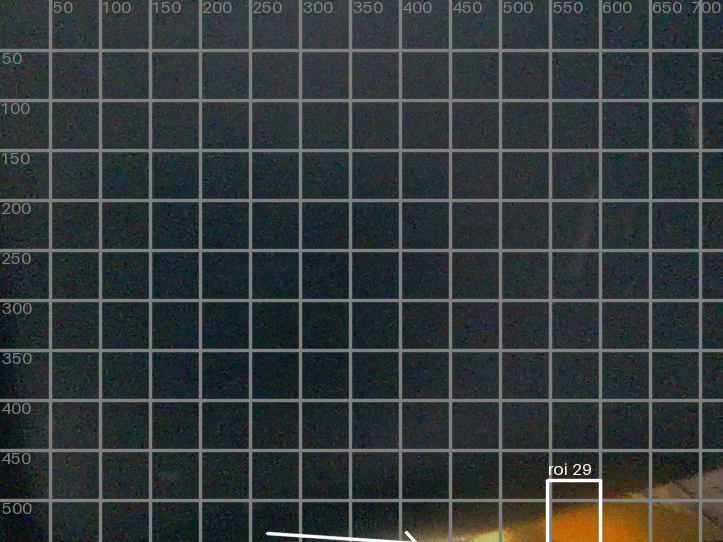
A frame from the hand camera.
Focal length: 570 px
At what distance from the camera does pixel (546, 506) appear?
Pixel (546, 506) sits about 0.070 m away.
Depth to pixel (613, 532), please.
0.071 m or so.
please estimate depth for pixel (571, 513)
I'd estimate 0.071 m.
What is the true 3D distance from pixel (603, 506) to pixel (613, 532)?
Around 0.004 m, point to point.
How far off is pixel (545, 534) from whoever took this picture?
Pixel (545, 534) sits about 0.067 m away.
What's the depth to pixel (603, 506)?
0.072 m from the camera.
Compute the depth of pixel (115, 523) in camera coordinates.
It's 0.059 m away.
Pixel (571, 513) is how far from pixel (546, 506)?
Best guess: 0.004 m.
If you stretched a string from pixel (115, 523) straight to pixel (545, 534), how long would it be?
~0.048 m
